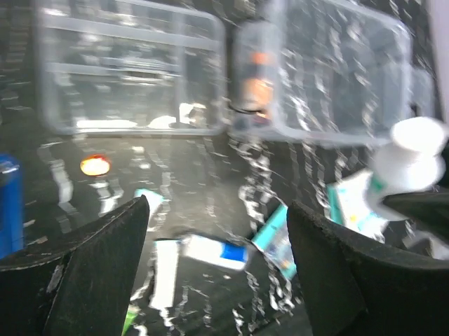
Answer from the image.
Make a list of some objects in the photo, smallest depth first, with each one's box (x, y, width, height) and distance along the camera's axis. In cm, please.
- small orange round object: [80, 154, 31, 22]; 31.5 cm
- clear plastic container: [35, 0, 192, 135]; 32.9 cm
- blue and white tube: [181, 234, 67, 37]; 34.7 cm
- clear plastic container: [231, 0, 203, 146]; 47.3 cm

